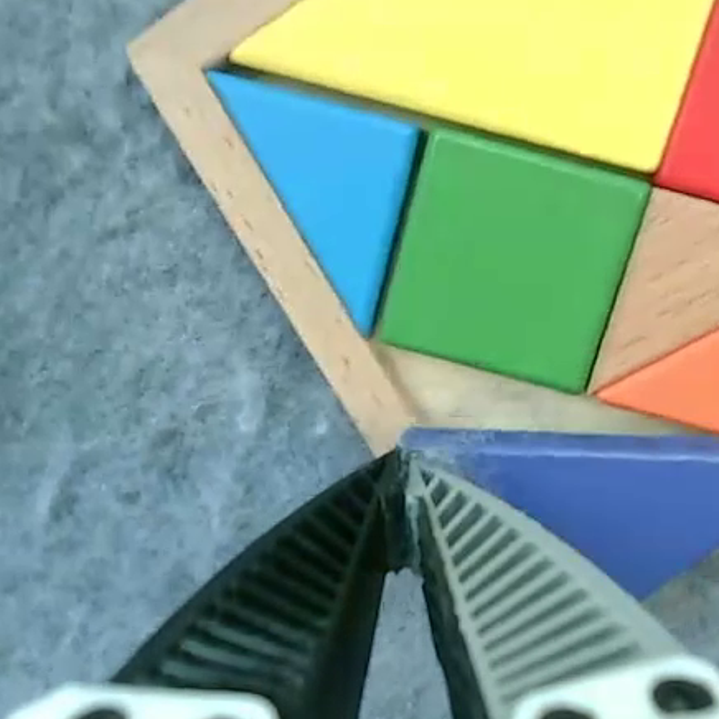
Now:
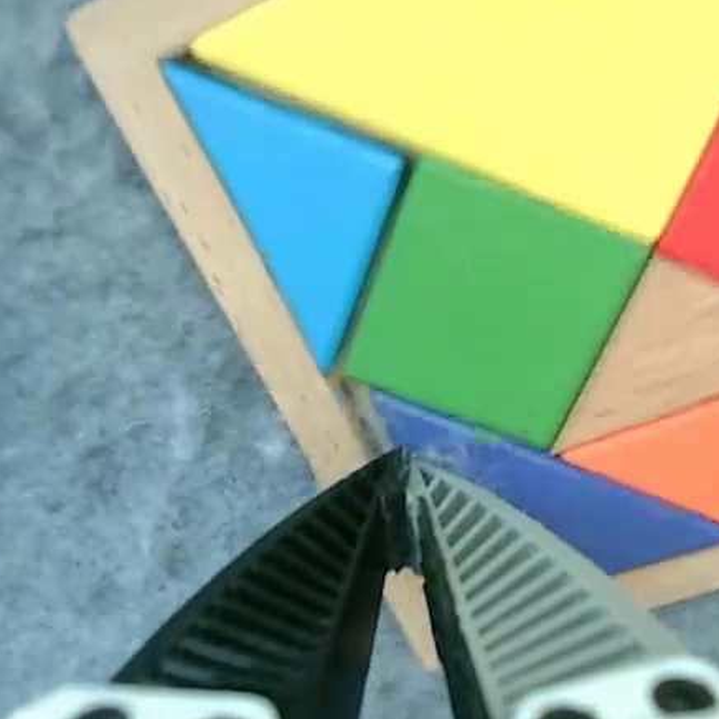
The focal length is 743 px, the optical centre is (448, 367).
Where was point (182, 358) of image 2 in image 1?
[242, 335]
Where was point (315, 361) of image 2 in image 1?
[356, 327]
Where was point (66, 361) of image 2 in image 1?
[140, 350]
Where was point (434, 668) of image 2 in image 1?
hidden
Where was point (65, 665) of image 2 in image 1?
hidden
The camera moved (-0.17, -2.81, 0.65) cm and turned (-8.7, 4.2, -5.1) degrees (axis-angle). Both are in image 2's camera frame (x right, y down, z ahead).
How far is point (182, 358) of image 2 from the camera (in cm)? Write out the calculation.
Same point in image 1: (242, 335)
Lens distortion: small
Corrected for the turn = (242, 335) rotated by (8.7, -4.2, 5.1) degrees = (186, 197)
Disparity in y = 197 − 358 = -161 px
Pixels from centre = 197 − 367 = -170 px
Depth = (focal length × move down − pixels from centre × move ahead) / disparity = (743 × (-2.81) − (-170) × 0.65) / (-161) = (-2087.83 − (-110.5)) / (-161) = -1977.33 / (-161) = 12.3 cm
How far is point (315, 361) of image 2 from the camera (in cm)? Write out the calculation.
Same point in image 1: (356, 327)
Lens distortion: small
Corrected for the turn = (356, 327) rotated by (8.7, -4.2, 5.1) degrees = (307, 200)
Disparity in y = 200 − 361 = -161 px
Pixels from centre = 200 − 367 = -167 px
Depth = (focal length × move down − pixels from centre × move ahead) / disparity = (743 × (-2.81) − (-167) × 0.65) / (-161) = (-2087.83 − (-108.55)) / (-161) = -1979.28 / (-161) = 12.3 cm
